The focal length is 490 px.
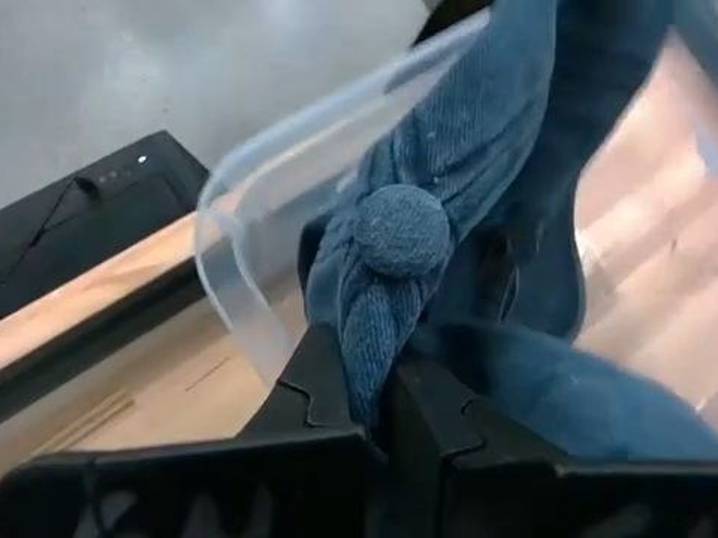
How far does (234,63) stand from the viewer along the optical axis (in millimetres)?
1171

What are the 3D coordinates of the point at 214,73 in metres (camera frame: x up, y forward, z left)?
(0.470, 1.154, 0.347)

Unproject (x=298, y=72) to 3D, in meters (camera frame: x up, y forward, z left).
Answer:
(0.491, 1.206, 0.152)

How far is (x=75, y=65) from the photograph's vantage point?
3.549 ft

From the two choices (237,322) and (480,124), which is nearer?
(480,124)

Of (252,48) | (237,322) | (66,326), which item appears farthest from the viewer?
(252,48)

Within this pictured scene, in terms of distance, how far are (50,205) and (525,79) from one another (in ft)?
2.02

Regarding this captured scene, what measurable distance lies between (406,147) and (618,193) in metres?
0.31

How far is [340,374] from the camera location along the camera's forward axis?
0.08m

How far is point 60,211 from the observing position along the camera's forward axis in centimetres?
56.3

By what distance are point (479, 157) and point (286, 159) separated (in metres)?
0.06

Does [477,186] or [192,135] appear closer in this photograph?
[477,186]

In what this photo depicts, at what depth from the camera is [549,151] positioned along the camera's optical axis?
0.15 m

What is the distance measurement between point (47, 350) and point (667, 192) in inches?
16.38

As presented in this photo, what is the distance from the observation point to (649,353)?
0.33m

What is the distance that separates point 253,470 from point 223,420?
242mm

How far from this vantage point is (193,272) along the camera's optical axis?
0.27 metres

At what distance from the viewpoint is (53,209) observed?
0.56 metres

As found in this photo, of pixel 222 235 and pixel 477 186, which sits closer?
pixel 477 186

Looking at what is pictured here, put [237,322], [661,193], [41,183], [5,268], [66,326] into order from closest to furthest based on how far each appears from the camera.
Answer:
[237,322]
[66,326]
[661,193]
[5,268]
[41,183]

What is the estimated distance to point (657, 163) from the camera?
364 mm

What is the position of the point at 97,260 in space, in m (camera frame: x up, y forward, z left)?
(0.010, 0.555, 0.306)

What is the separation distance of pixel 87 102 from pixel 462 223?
1.22 m
